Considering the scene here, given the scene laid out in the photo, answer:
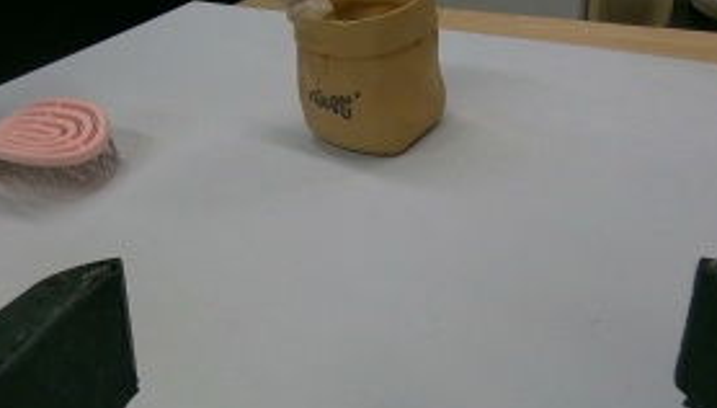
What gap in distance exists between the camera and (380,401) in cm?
18.7

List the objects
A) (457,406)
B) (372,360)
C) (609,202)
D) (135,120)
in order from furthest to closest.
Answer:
(135,120)
(609,202)
(372,360)
(457,406)

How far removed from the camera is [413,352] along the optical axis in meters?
0.20

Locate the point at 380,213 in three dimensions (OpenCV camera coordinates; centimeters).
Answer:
(1.1, 0.5, 27.5)

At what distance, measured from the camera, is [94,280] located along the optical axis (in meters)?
0.08

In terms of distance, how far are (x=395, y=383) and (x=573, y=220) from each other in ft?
0.36

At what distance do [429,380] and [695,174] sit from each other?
6.43 inches

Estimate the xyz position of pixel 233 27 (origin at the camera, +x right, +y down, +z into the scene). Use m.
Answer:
(-0.125, -0.176, 0.572)

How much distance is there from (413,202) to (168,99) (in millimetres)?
258

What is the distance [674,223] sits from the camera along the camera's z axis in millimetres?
233

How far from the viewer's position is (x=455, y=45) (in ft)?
1.41

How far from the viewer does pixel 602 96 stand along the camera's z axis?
0.33 metres

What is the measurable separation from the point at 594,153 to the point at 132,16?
136.6 cm

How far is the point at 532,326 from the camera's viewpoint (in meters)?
0.20

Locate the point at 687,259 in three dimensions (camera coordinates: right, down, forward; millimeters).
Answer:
(127, 22, 215)

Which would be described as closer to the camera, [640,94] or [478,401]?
[478,401]

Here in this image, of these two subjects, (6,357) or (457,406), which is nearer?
(6,357)

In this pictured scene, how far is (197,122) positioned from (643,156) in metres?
0.28

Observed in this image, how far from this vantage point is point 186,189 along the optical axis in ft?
1.07

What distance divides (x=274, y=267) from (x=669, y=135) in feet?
0.68

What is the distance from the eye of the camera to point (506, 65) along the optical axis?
1.266 ft

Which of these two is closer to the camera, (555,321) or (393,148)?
(555,321)

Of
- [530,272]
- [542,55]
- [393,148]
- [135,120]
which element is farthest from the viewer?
[135,120]
